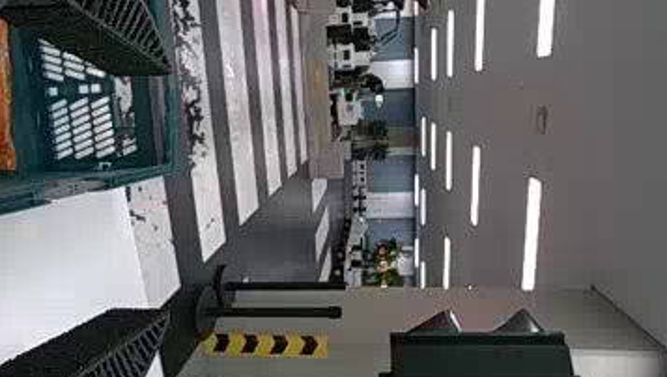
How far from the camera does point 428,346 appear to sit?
170.9 centimetres

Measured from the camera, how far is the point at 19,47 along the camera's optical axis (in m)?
0.432

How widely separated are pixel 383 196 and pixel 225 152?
10.522m

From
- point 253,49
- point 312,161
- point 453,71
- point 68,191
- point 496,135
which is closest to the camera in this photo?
point 68,191

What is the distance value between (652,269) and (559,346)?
119.1cm

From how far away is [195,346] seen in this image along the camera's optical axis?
95.93 inches

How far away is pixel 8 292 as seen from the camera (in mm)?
408

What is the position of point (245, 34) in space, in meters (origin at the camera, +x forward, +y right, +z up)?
(3.560, -0.777, 1.363)

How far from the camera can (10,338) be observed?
0.409 meters

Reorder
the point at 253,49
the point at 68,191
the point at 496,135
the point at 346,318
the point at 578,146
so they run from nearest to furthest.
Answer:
the point at 68,191, the point at 346,318, the point at 578,146, the point at 253,49, the point at 496,135

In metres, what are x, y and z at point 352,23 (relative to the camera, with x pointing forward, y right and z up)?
(8.796, 0.398, 3.582)

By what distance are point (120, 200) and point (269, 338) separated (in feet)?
7.028

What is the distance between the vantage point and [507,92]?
481.1 centimetres

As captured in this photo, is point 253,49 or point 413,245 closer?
point 253,49

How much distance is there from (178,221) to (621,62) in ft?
9.579

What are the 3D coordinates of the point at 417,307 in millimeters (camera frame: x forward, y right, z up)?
(2864, 590, -838)

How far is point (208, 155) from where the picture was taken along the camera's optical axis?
2.715 meters

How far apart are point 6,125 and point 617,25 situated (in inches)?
129.16

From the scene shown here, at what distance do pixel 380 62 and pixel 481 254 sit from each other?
8166 millimetres

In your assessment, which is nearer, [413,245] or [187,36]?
[187,36]

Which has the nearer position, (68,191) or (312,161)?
(68,191)

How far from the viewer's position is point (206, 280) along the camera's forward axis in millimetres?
2644

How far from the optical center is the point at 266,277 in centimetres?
405.6
